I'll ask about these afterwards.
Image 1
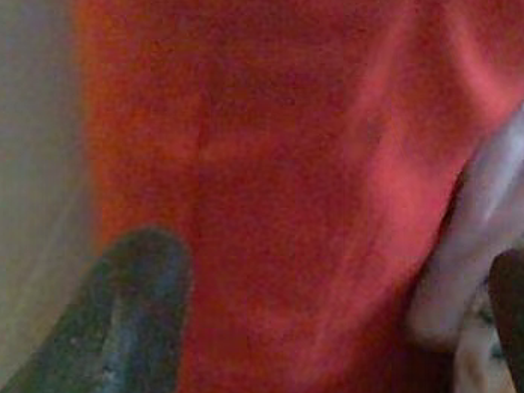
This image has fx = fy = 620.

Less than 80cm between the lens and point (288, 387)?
yes
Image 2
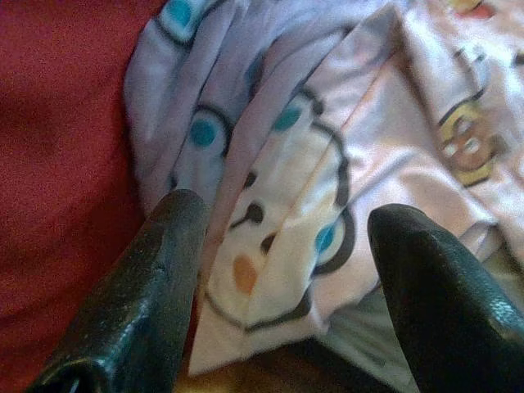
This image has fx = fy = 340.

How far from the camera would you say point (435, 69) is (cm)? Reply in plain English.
27.2cm or so.
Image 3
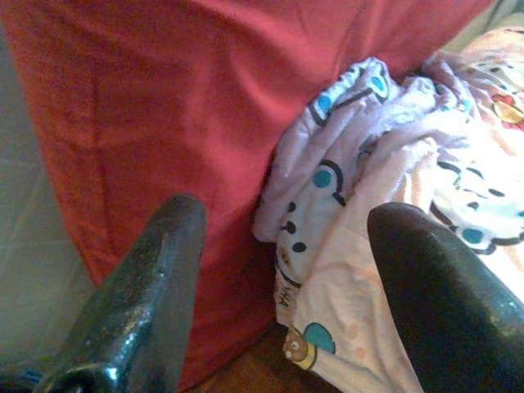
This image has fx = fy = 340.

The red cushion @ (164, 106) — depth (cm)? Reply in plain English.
Roughly 22.6cm.
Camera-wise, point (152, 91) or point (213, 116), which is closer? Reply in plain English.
It's point (152, 91).
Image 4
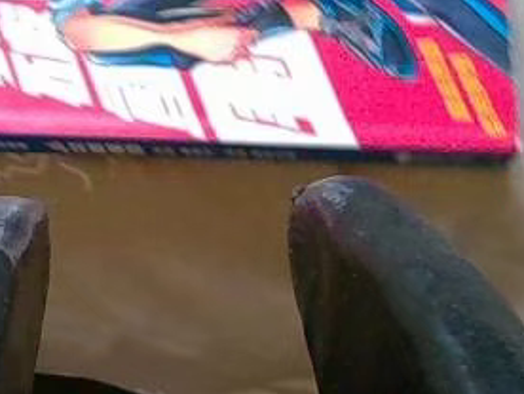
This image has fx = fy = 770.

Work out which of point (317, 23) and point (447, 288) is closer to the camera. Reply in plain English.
That would be point (447, 288).
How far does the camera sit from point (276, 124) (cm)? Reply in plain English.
Close to 23.7cm.
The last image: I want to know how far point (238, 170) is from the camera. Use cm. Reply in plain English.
24.5cm or so.
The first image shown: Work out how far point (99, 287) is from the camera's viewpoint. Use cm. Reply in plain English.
It's about 7.7cm away.
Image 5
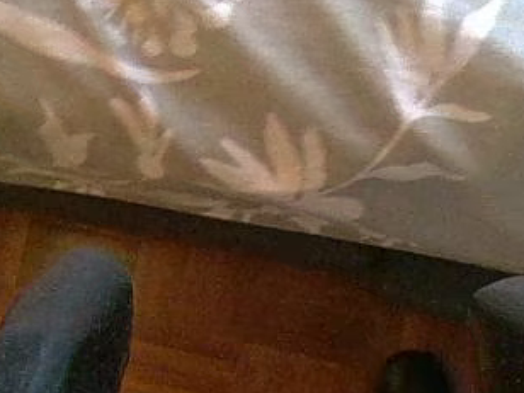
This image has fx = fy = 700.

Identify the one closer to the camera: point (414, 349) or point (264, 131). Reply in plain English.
Looks like point (264, 131).
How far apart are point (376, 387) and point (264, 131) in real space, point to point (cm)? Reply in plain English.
About 45.5cm apart.
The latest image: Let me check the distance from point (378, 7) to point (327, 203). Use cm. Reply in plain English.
It's about 8.9cm.
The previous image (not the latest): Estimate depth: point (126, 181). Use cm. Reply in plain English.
Approximately 24.4cm.
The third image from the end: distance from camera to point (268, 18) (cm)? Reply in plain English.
Around 22.2cm.
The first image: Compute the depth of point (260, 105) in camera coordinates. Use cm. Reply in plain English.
Somewhere near 24.1cm.
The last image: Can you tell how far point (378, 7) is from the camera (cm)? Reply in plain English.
The camera is 26.2cm from point (378, 7).
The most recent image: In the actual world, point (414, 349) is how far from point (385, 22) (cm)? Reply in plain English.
It's about 47.7cm.
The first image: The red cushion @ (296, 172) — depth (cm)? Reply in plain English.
27.4cm or so.
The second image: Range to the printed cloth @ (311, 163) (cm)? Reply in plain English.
Around 25.5cm.
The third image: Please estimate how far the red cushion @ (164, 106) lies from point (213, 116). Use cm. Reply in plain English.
Looks like 4.3cm.
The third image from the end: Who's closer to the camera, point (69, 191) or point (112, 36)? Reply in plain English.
Point (112, 36).
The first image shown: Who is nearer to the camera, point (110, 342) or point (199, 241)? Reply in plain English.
The closer one is point (110, 342).
